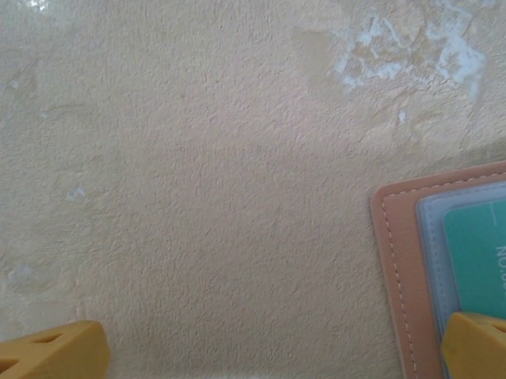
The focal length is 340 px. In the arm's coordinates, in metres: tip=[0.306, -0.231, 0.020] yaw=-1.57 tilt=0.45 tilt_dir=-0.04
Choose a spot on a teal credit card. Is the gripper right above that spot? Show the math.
Teal credit card: at (498, 239)
Spot straight below the gripper: (271, 325)
Offset right in the picture ≈ 0.058 m
Offset up in the picture ≈ 0.026 m
Picture right, in the arm's axes = (cos(yaw), sin(yaw)) = (cos(-1.57), sin(-1.57)) = (0.001, -1.000)
Picture up, in the arm's axes = (-sin(yaw), cos(yaw)) = (1.000, 0.001)
Move = offset right × picture right + offset up × picture up = 0.058 × (0.001, -1.000) + 0.026 × (1.000, 0.001) = (0.026, -0.058) m
Target = tip + move = (0.306, -0.231) + (0.026, -0.058) = (0.332, -0.289) m
Length of the move = √(0.026² + (-0.058)²) = 0.064 m
Lined up (within 0.02 m)? 0.064 ≥ 0.02, so no
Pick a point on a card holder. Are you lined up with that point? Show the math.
Card holder: at (396, 201)
Spot straight below the gripper: (271, 325)
Offset right in the picture ≈ 0.035 m
Offset up in the picture ≈ 0.036 m
Picture right, in the arm's axes = (cos(yaw), sin(yaw)) = (cos(-1.57), sin(-1.57)) = (0.001, -1.000)
Picture up, in the arm's axes = (-sin(yaw), cos(yaw)) = (1.000, 0.001)
Move = offset right × picture right + offset up × picture up = 0.035 × (0.001, -1.000) + 0.036 × (1.000, 0.001) = (0.036, -0.035) m
Target = tip + move = (0.306, -0.231) + (0.036, -0.035) = (0.342, -0.266) m
Length of the move = √(0.036² + (-0.035)²) = 0.050 m
Lined up (within 0.02 m)? 0.050 ≥ 0.02, so no
